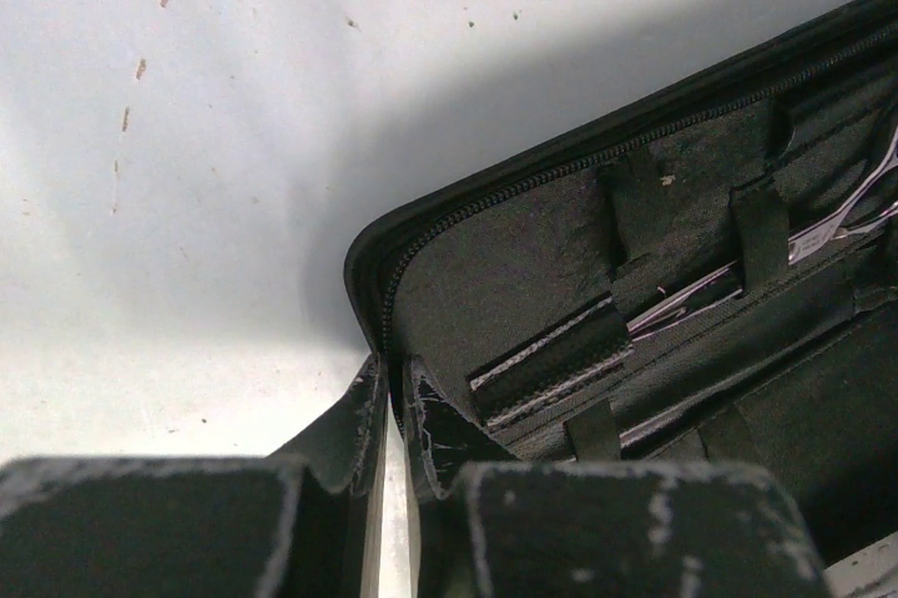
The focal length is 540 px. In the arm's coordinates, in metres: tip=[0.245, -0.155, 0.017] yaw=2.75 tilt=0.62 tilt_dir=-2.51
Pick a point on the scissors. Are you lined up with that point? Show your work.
Scissors: at (716, 287)
Where the gripper would land, going straight down: (387, 355)
Error right in the picture ~ 0.113 m
Error up in the picture ~ 0.010 m
Picture right, in the arm's axes = (cos(yaw), sin(yaw)) = (cos(2.75), sin(2.75)) = (-0.924, 0.382)
Picture up, in the arm's axes = (-sin(yaw), cos(yaw)) = (-0.382, -0.924)
Move = error right * picture right + error up * picture up = 0.113 * (-0.924, 0.382) + 0.010 * (-0.382, -0.924) = (-0.108, 0.034) m
Target = tip + move = (0.245, -0.155) + (-0.108, 0.034) = (0.137, -0.121) m
Length of the move = sqrt((-0.108)**2 + 0.034**2) = 0.113 m
Lined up (within 0.02 m)? 0.113 >= 0.02, so no
